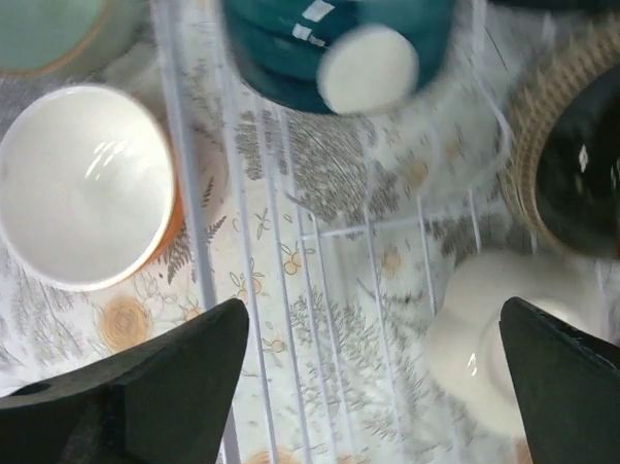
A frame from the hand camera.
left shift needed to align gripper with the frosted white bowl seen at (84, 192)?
yes
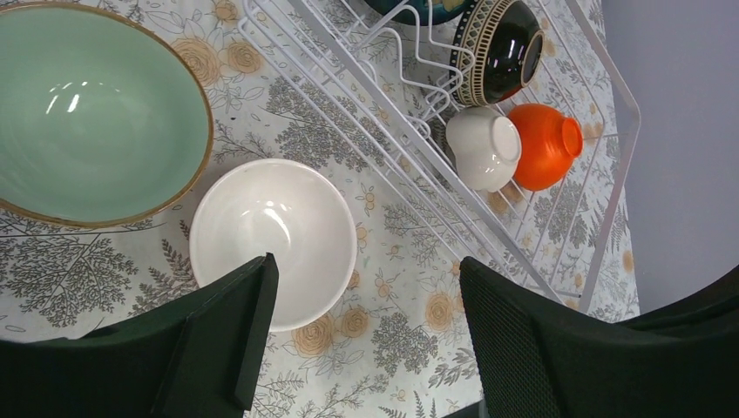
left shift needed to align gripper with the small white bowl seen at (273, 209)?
yes
